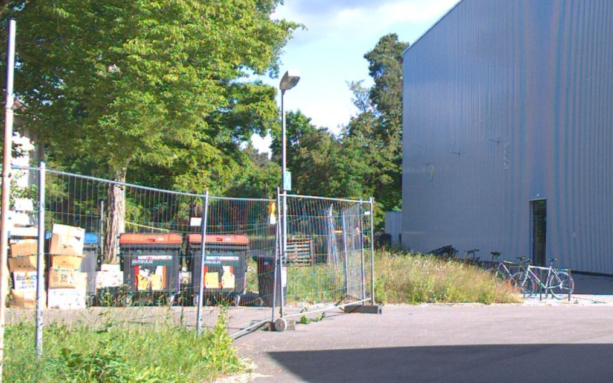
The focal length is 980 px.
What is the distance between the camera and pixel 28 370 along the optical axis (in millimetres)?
8018

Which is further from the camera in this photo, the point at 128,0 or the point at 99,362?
the point at 128,0

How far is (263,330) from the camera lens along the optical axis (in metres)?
15.1

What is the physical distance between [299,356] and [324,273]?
12.7 meters

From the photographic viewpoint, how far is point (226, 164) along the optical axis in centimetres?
6061

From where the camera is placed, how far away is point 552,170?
134ft

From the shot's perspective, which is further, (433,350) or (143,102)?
(143,102)

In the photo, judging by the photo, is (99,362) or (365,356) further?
(365,356)

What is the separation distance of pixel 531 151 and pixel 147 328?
3542 cm

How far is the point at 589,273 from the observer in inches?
1408

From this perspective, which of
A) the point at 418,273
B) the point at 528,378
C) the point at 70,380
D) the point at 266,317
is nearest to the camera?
the point at 70,380

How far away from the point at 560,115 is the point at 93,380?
112 ft

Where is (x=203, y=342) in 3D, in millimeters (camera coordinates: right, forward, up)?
(-1117, 10812, -1581)

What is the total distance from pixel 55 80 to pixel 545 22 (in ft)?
82.4

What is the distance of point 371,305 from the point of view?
59.8ft

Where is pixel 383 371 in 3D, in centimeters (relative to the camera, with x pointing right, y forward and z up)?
(84, 1052, -186)

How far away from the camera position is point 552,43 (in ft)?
134

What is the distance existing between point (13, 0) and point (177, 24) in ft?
11.1

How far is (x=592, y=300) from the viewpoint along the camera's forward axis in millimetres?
22261

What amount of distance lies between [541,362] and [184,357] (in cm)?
408

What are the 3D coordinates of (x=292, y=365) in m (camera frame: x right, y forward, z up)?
(-0.17, 11.34, -1.93)

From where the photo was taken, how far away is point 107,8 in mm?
21704

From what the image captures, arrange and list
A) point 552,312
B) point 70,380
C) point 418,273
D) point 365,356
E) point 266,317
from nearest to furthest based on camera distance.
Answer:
point 70,380 → point 365,356 → point 266,317 → point 552,312 → point 418,273
